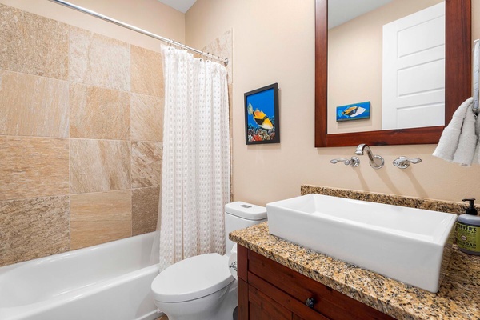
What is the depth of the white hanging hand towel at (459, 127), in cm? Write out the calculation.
Edges: (470, 97), (469, 166)
True size ≈ 22.2 cm
Size in pixels = √((470 - 469)² + (166 - 97)²) = 69 px
Focal length ≈ 210 px
Depth = focal length · true size / size in pixels = 210 · 22.2 / 69 = 67.6 cm
